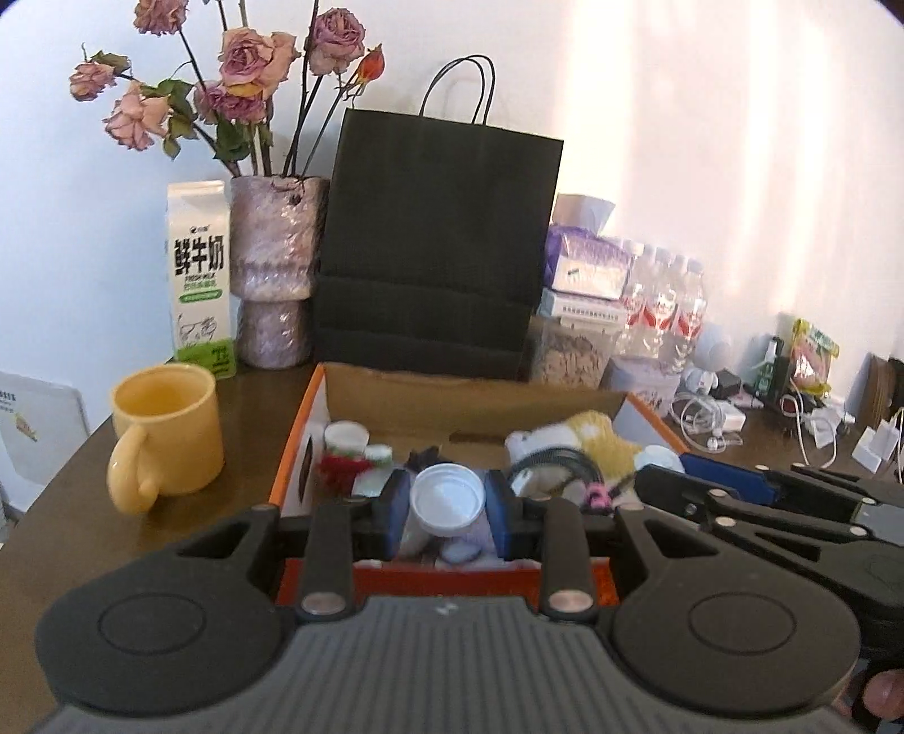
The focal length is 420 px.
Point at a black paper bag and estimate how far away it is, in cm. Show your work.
Pixel: (441, 243)
Edges: (322, 231), (543, 264)
Size in pixels = sqrt((543 - 322)^2 + (264 - 231)^2) = 223 px
Actual size: about 25.7 cm
Distance = focal length * actual size / size in pixels = 420 * 25.7 / 223 = 48.4 cm
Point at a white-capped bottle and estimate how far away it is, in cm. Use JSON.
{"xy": [448, 504], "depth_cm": 13.7}
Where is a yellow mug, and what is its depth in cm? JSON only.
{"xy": [164, 435], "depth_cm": 25.8}
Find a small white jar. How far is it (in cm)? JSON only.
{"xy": [346, 436], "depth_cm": 37.7}
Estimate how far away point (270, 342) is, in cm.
49.9
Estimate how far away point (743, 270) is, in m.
0.615
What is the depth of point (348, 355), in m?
0.511
